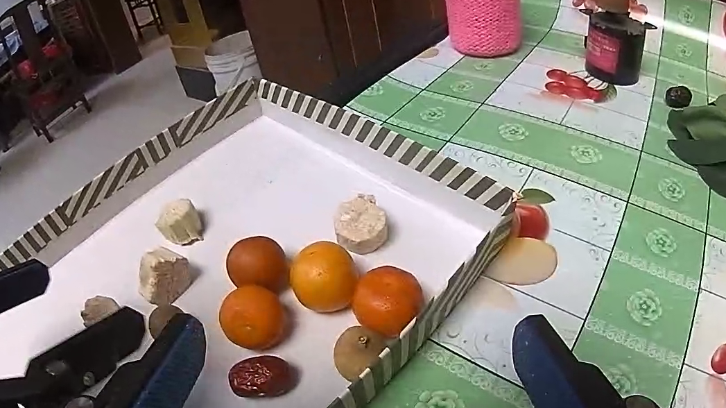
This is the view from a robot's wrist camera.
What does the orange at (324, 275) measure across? 31 millimeters or so.
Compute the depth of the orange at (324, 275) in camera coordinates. That's 192 millimeters.
